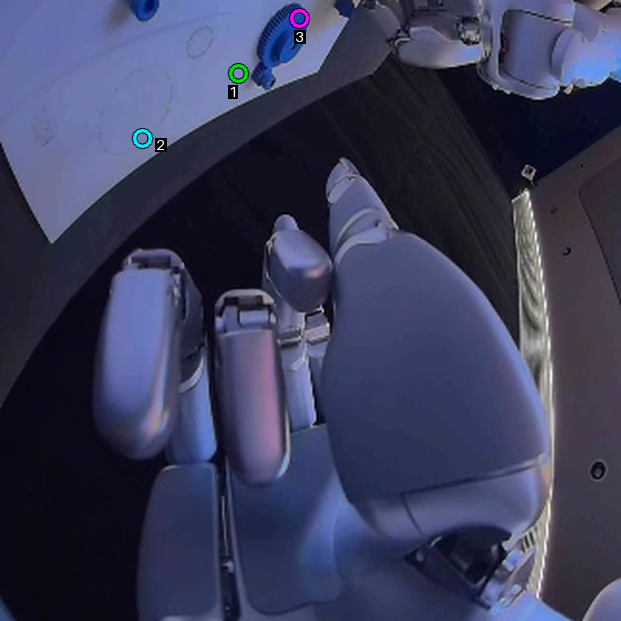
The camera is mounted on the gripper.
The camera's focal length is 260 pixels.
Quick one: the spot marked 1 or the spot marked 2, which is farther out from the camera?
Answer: The spot marked 1.
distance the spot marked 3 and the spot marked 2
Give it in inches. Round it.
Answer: 7 in.
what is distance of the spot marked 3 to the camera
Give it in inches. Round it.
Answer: 7 in.
